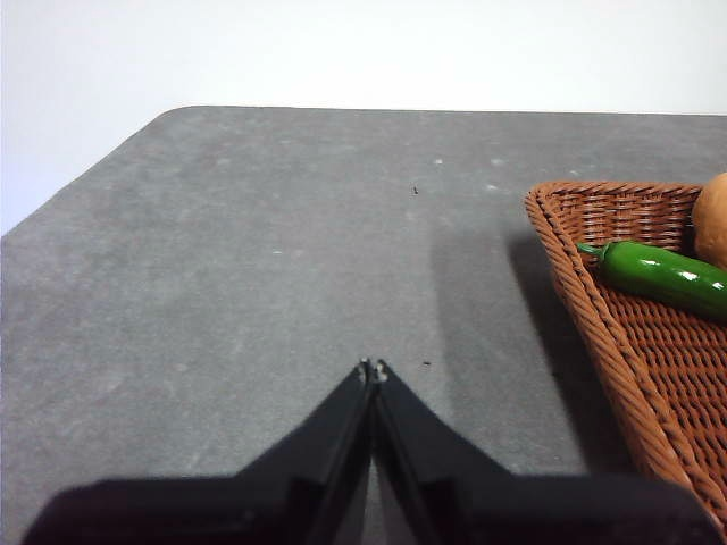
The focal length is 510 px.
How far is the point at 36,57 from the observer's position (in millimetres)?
695

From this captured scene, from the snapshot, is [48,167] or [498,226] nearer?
[498,226]

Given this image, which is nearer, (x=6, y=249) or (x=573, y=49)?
(x=6, y=249)

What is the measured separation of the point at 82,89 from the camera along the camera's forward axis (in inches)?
28.28

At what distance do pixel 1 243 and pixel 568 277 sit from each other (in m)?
0.42

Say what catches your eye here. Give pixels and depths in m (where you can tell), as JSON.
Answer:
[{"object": "wicker basket", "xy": [591, 308], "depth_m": 0.244}, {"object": "tan potato", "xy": [715, 219]}, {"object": "green vegetable", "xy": [665, 276], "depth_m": 0.312}]

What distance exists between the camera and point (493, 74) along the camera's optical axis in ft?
2.31

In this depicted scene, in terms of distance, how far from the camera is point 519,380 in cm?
28.9

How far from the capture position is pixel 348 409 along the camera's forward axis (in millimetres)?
101

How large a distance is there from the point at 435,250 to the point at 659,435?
241 millimetres

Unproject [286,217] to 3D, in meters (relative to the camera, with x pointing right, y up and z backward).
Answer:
(-0.075, 0.049, -0.452)

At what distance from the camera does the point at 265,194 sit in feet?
1.61

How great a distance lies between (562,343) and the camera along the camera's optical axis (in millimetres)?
315

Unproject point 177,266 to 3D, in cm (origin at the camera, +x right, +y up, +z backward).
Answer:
(-14.4, 0.5, -38.4)

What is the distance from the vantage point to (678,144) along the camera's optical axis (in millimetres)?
620

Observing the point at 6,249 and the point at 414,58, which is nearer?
the point at 6,249

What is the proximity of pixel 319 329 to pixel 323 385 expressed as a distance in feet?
0.16

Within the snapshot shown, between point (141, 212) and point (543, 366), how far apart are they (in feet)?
1.17
